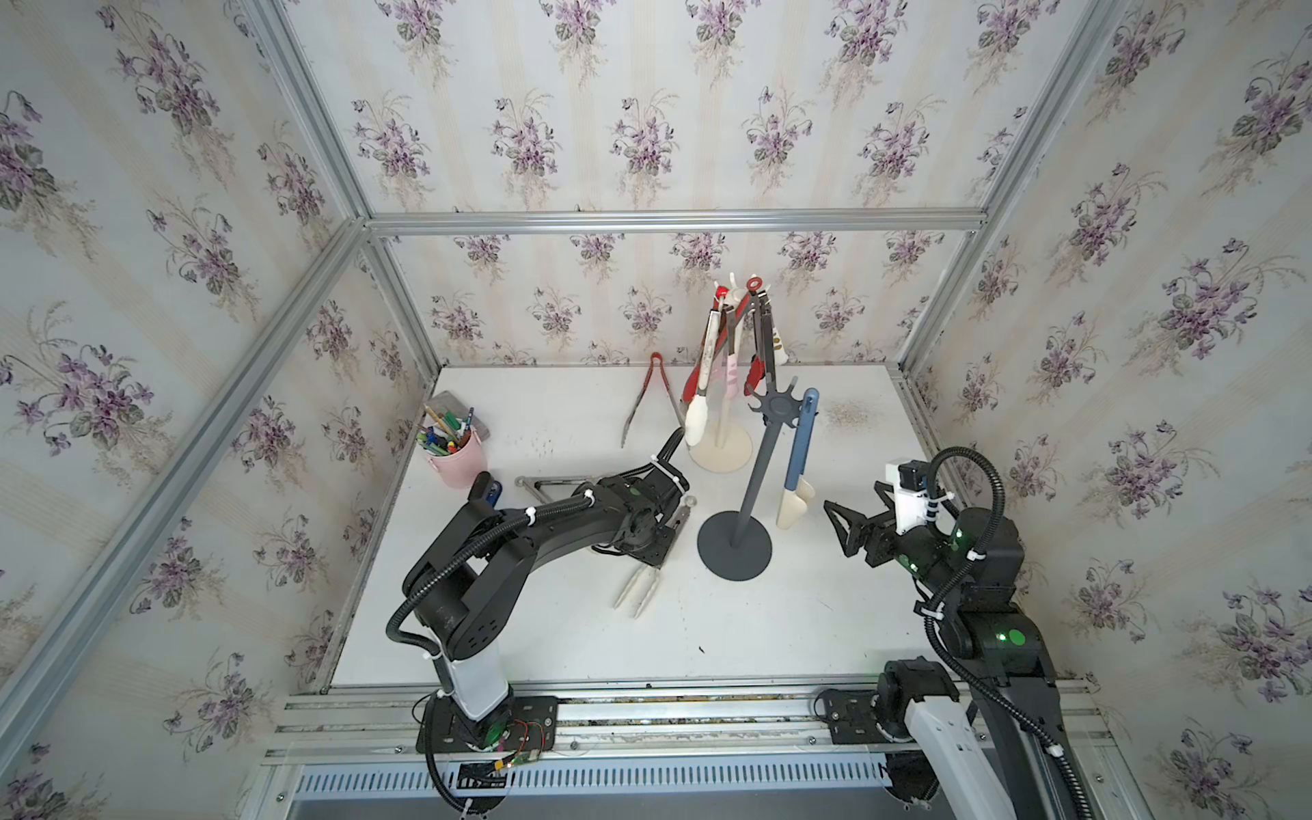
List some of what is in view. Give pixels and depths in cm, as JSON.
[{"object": "red silicone tip tongs", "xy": [756, 370], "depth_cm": 89.0}, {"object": "pink cat paw tongs", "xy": [730, 341], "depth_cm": 77.4}, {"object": "black silicone tip tongs", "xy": [762, 314], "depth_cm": 77.2}, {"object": "dark grey utensil rack stand", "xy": [734, 546], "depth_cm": 92.7}, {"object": "small white steel tongs", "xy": [780, 358], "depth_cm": 87.4}, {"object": "blue black stapler", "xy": [484, 484], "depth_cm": 96.2}]
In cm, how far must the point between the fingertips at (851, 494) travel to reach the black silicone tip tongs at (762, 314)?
30.0
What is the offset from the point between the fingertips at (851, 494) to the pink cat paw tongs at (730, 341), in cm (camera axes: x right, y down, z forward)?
-17.1, -23.0, 4.2
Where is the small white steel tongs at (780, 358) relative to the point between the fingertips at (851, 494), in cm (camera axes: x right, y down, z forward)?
-7.0, -21.5, 14.3
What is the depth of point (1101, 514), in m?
0.770
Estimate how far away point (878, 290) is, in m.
1.136
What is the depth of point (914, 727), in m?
0.632
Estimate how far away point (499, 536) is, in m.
0.470
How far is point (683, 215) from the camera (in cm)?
99.0
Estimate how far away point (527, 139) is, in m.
0.880
